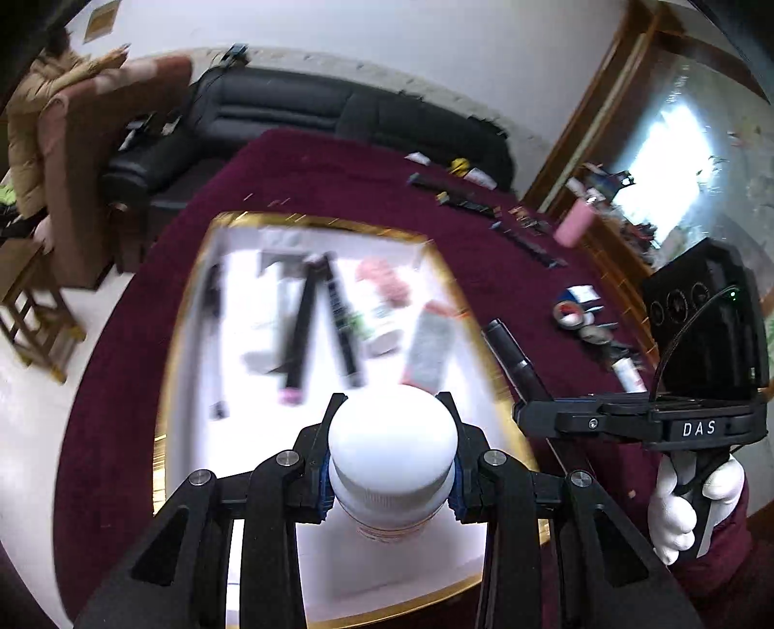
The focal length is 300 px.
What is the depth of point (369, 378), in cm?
22.9
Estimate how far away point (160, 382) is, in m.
0.159
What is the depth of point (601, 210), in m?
1.120
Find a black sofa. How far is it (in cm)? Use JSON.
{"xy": [339, 112], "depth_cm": 113.0}
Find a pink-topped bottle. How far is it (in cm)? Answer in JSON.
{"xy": [382, 286], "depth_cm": 26.6}
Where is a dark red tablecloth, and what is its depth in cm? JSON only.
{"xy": [339, 174], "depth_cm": 45.2}
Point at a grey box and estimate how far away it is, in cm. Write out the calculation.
Pixel: (428, 349)
Edges: (411, 341), (451, 351)
Apparent size = √((451 − 411)² + (351 − 341)²) = 41 px
True size ≈ 3.4 cm
Depth = focal length × true size / apparent size = 300 × 3.4 / 41 = 24.9 cm
